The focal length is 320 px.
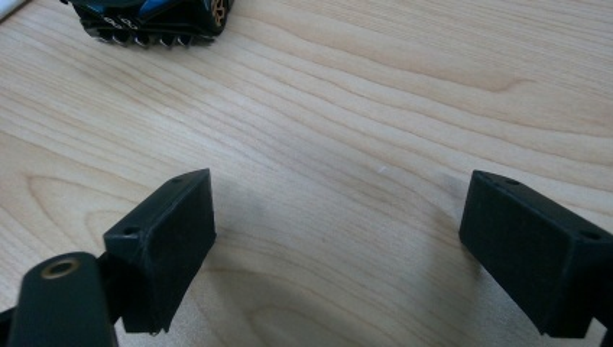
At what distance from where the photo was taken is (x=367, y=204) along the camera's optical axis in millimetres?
107

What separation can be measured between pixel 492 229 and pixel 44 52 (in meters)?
0.199

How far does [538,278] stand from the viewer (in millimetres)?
64

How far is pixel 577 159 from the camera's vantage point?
0.371 ft

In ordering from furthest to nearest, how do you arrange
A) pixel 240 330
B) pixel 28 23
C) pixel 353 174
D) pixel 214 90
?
pixel 28 23 → pixel 214 90 → pixel 353 174 → pixel 240 330

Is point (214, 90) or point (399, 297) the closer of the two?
point (399, 297)

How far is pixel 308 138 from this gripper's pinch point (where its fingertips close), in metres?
0.023

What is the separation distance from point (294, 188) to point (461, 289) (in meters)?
0.061

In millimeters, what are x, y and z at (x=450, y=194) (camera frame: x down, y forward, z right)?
(7, 108, 50)

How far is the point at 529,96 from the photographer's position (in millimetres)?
128

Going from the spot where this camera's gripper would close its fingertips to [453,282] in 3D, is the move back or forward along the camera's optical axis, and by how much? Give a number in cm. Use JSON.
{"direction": "back", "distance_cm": 1.8}

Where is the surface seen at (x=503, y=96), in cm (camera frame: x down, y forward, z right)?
(-3.2, 12.8, 8.1)

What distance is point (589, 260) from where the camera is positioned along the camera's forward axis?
5.7 centimetres

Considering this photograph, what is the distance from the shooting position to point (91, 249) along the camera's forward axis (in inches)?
4.04

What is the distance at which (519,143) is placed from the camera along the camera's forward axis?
11.7cm

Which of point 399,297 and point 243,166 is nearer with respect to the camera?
point 399,297

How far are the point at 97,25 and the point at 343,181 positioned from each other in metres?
0.131

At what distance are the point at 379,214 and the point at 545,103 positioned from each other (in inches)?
3.38

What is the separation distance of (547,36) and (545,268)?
0.132 m

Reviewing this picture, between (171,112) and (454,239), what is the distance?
0.383 ft

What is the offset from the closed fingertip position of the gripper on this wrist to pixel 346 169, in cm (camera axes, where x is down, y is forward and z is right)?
(-0.8, 0.1, 0.6)

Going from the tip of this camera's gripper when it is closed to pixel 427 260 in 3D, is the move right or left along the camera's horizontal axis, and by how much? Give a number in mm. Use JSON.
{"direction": "right", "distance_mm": 29}

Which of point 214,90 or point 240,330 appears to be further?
point 214,90

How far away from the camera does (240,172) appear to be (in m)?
0.115

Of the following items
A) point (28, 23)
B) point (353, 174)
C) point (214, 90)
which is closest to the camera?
point (353, 174)

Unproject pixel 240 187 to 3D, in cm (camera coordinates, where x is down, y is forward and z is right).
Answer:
(0.5, 11.2, -2.3)

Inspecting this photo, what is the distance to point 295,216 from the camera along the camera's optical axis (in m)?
0.106
